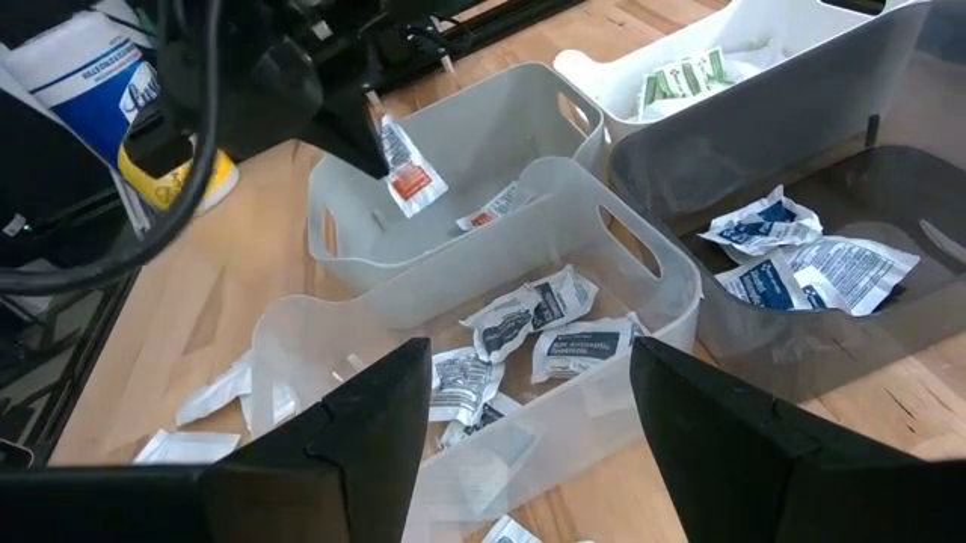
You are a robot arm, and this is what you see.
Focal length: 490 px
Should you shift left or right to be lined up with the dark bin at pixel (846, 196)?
Right

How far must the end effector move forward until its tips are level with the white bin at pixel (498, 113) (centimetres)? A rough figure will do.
Around 32 cm

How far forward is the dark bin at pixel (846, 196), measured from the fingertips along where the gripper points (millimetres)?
Around 187 mm

